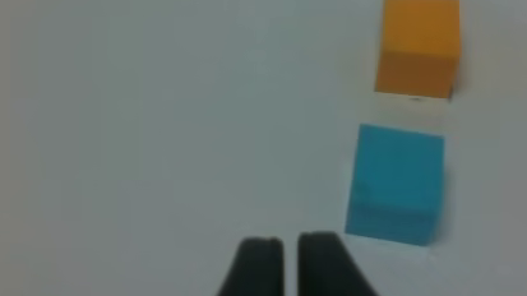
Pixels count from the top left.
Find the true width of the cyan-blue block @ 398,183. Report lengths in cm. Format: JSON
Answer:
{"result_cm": 4.0}
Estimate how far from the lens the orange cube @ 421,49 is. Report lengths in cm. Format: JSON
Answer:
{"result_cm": 39.3}
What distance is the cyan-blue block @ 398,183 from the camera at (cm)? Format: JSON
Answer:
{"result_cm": 35.2}
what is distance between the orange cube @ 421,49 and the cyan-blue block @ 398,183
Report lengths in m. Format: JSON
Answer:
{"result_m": 0.078}
